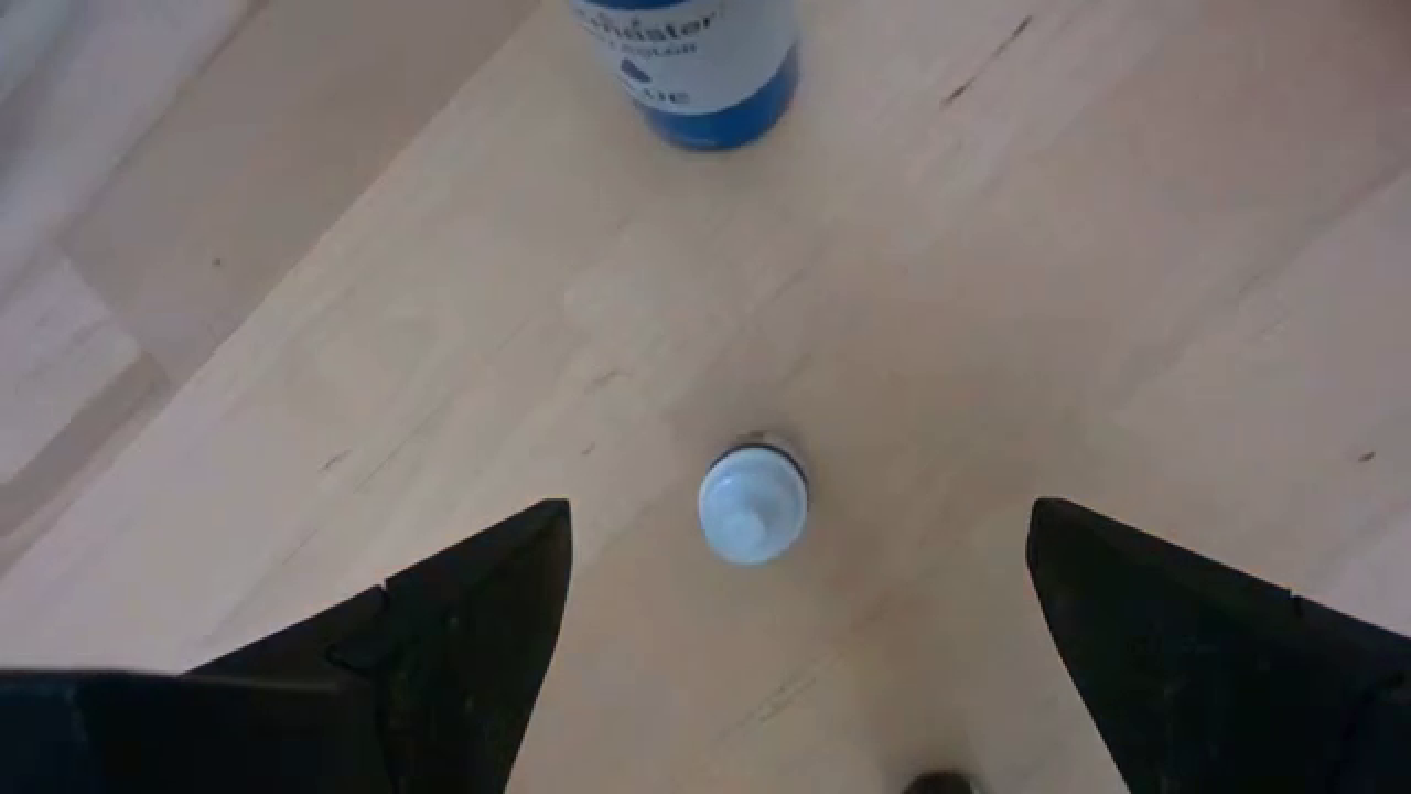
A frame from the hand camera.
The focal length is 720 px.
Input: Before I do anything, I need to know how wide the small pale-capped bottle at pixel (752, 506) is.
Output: about 1.8 cm
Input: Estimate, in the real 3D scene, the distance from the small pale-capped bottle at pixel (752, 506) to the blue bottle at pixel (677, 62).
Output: about 6.7 cm
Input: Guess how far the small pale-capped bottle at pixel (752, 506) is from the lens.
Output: about 11.1 cm
